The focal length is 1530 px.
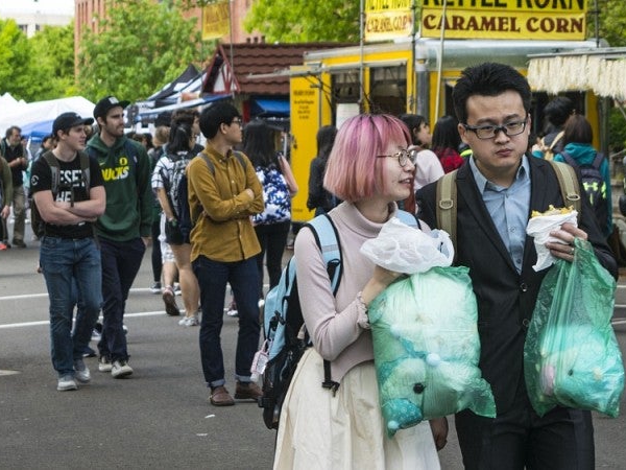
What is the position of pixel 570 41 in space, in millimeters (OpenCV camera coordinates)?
(3597, -2707, 21393)

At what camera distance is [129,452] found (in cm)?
866

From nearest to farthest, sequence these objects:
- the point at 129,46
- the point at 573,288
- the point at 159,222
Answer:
the point at 573,288, the point at 159,222, the point at 129,46

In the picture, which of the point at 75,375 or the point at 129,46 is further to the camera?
the point at 129,46

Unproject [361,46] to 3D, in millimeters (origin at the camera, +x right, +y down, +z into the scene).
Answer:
(676, -2624, 21366)

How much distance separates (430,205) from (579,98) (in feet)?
53.5

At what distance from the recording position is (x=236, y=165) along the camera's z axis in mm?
10182

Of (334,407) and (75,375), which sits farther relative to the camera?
(75,375)

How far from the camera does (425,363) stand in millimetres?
4257

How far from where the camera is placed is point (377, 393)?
14.8ft

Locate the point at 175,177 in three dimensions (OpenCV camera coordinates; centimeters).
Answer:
(-125, -53, 1401)

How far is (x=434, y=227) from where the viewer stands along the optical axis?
483cm

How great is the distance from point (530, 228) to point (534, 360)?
1.30 ft

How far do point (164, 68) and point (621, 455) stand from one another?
7059cm

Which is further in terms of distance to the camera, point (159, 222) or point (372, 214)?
point (159, 222)

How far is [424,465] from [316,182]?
8727 mm

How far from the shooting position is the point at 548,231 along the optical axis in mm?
4531

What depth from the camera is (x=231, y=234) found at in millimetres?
9933

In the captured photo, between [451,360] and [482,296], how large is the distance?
0.49 m

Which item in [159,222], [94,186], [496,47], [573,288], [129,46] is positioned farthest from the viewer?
[129,46]

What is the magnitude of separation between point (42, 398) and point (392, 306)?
21.9ft

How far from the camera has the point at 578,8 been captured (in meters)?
21.4

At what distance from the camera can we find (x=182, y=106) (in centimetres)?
3903
